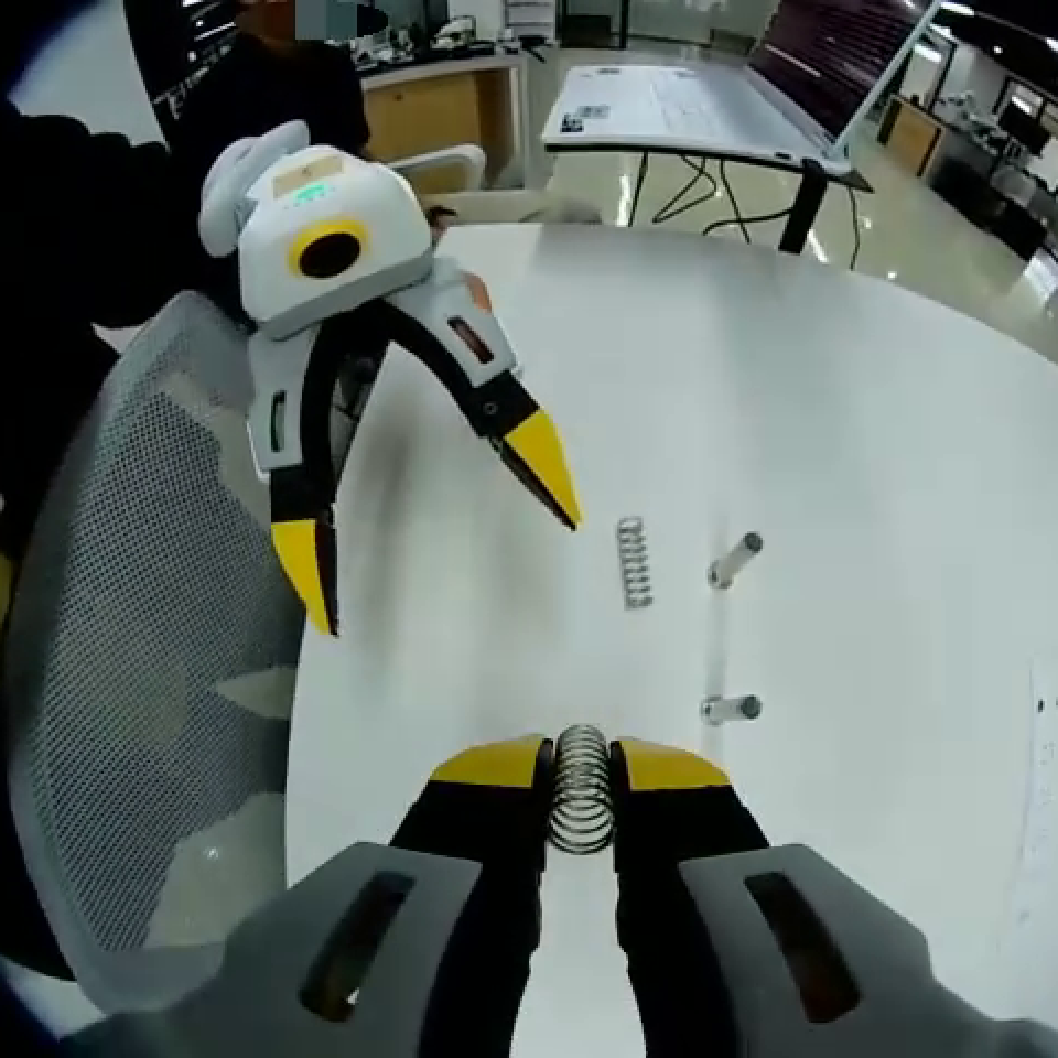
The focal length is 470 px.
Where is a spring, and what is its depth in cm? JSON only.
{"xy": [633, 556], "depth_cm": 27.7}
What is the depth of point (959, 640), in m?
0.25
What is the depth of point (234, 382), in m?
0.23
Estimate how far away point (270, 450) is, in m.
0.16
